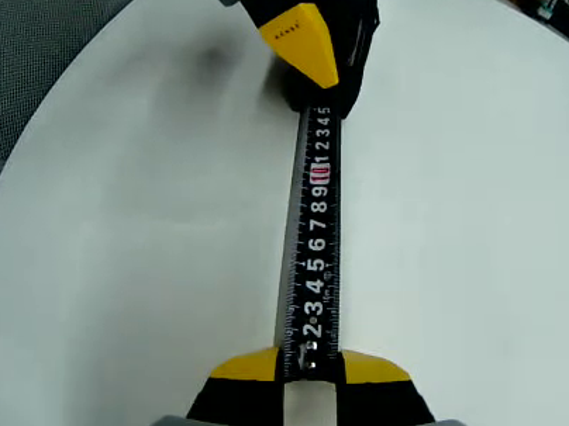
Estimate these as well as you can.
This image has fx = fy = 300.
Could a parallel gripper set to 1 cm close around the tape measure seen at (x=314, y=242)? no
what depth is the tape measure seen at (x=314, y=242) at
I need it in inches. It's roughly 5.3 in from the lens.
